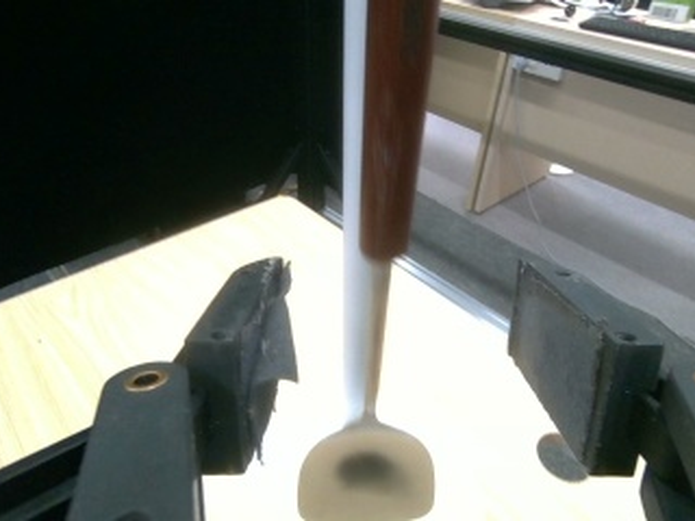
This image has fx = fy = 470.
does the camera sit more than 0.8 meters from the surface at (533,441)

No.

Answer this for the image: the surface at (550,35) closer to the camera than the surface at (157,348)?

No.

The surface at (20,113) is how far from the camera? Tell me briefly.

Estimated at 0.970 meters.

If I'm looking through this camera, how far away is the surface at (166,68)? Tell me briefly.

Depth: 1.106 meters.

Give the depth of the surface at (135,255) relative to the camera. Tell me briefly.

0.645 meters, roughly.

I need to know: is the surface at (183,22) over 2 meters from the camera?

No.

